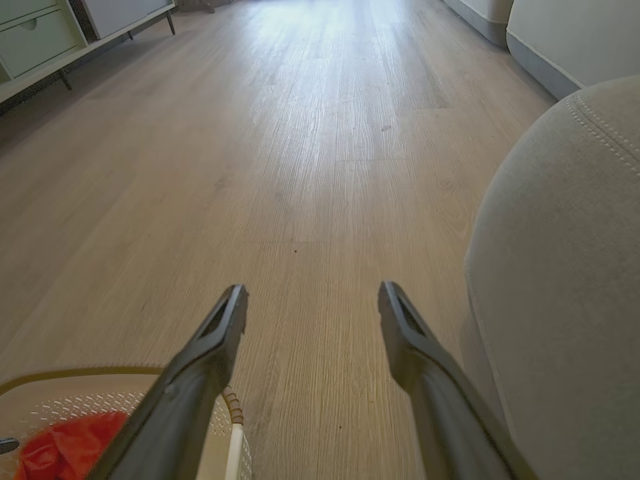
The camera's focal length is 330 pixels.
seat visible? yep
